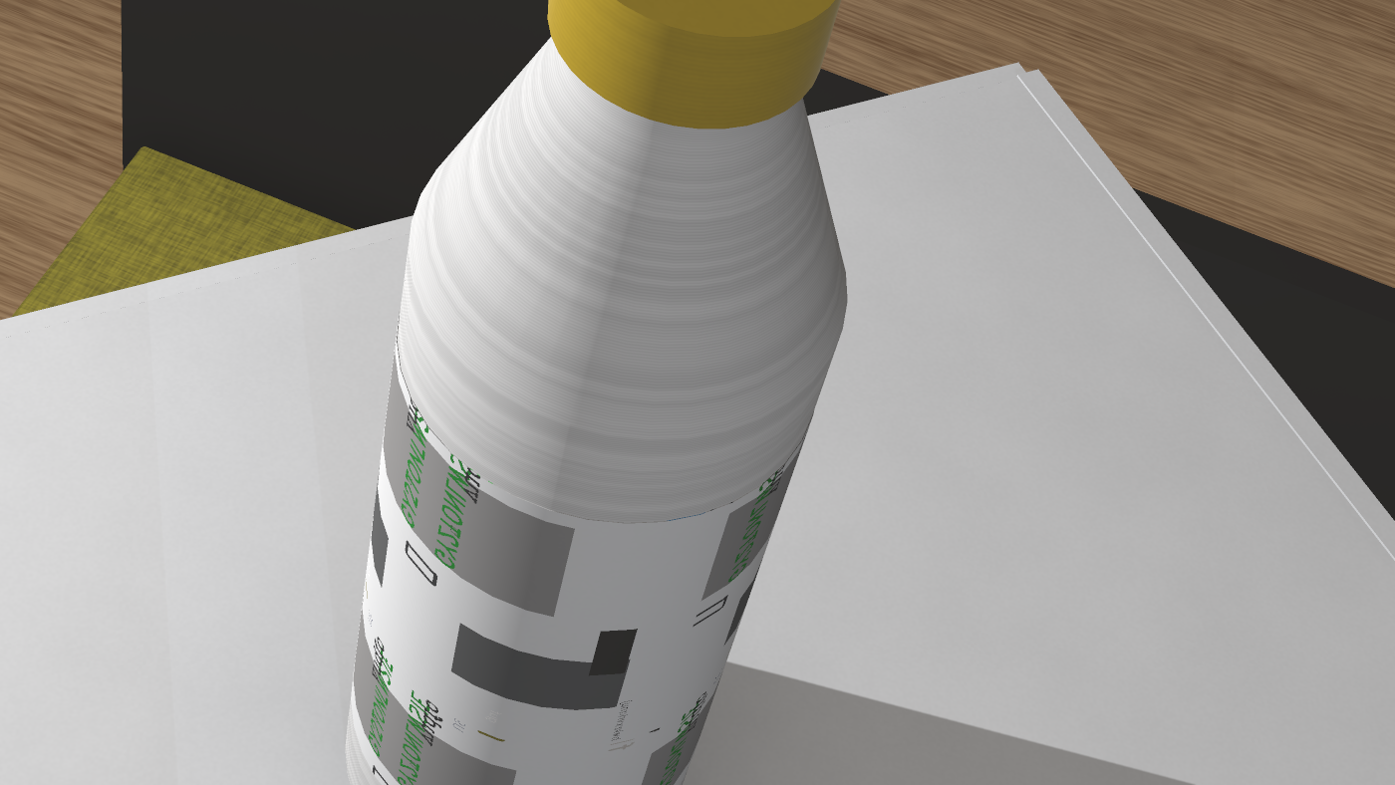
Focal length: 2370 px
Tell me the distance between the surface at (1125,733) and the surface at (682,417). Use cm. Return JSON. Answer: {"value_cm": 15.7}
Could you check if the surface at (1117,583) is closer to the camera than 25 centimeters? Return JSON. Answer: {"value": false}
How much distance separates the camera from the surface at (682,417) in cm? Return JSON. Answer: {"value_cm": 26.6}
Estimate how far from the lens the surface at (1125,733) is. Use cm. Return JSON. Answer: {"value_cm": 39.4}
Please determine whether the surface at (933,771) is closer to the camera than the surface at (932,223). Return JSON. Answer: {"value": true}
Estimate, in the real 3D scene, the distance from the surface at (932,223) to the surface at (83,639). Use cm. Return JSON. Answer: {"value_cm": 18.3}
